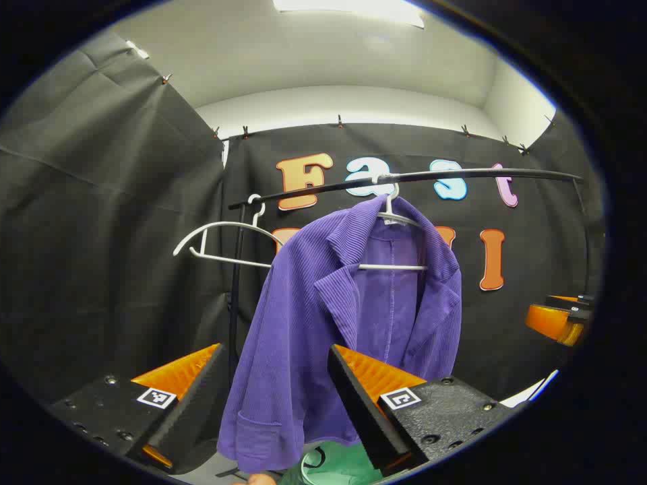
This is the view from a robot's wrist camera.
**Please verify whether the lens is less than 48in from the spot at pixel column 326, row 91.**
no

**Work out how far the spot at pixel column 265, row 112 is from the camera's viewpoint. Use inches.**
Maybe 73.1in.

**How much is the distance from the purple jacket near column 349, row 303 to the black rail near column 457, row 174 (inches)?**
Somewhere around 12.4in.

**Checking: how far is the spot at pixel column 358, row 157 from the spot at pixel column 293, row 294 (inches)?**
The distance is about 34.7in.

**Give me the depth of the black rail near column 457, row 174. Use inches.**
Estimated at 12.6in.

**What's the as-the-crow-flies distance from the spot at pixel column 265, row 112 to the spot at pixel column 189, row 179 (inches)?**
Just about 67.7in.

